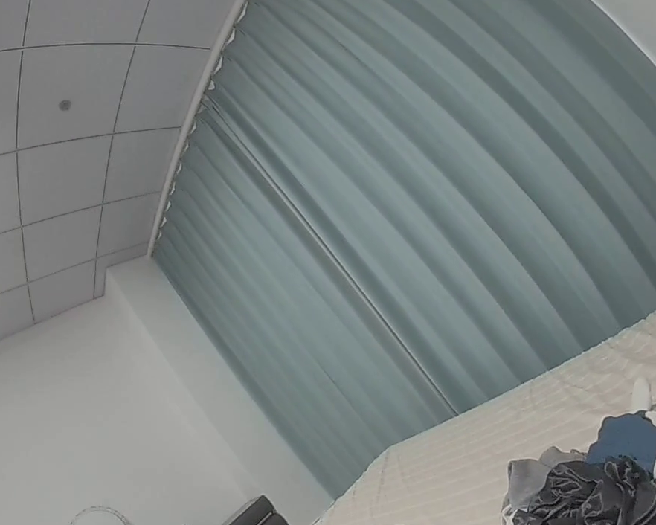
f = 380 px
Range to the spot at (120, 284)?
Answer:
330.5cm.
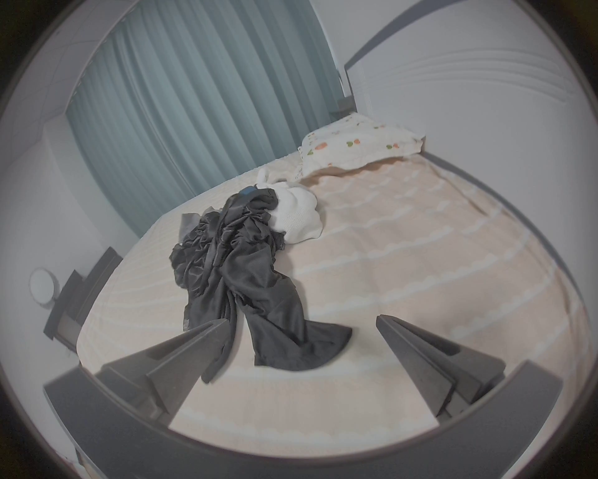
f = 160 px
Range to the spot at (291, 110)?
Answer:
111.5cm.
